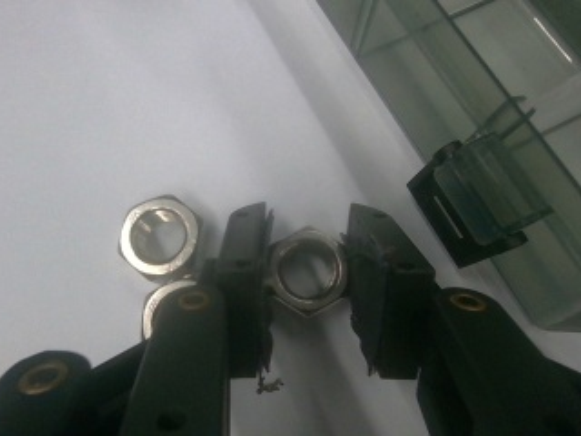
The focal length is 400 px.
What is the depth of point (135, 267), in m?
0.10
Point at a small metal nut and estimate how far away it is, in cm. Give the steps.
Position in the image: (309, 244)
Endpoints: (290, 235), (327, 308)
Size in pixels = sqrt((327 - 290)^2 + (308 - 235)^2) = 82 px
True size: about 1.9 cm
Distance from the camera = focal length * true size / size in pixels = 400 * 1.9 / 82 = 9.3 cm
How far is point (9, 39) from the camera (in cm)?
13.6
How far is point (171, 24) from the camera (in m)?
0.14
